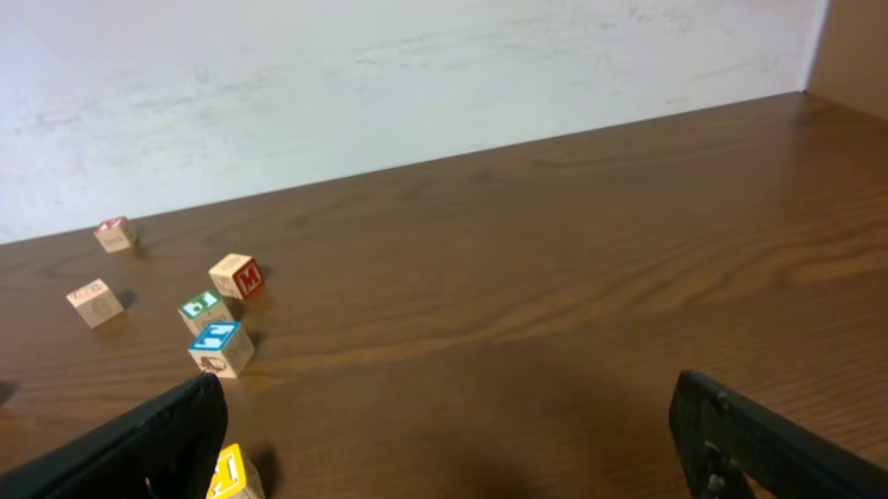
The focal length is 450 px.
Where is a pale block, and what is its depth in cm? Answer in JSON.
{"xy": [93, 300], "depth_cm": 41.1}
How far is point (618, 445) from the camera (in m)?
0.25
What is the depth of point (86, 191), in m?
0.58
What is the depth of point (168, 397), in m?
0.08
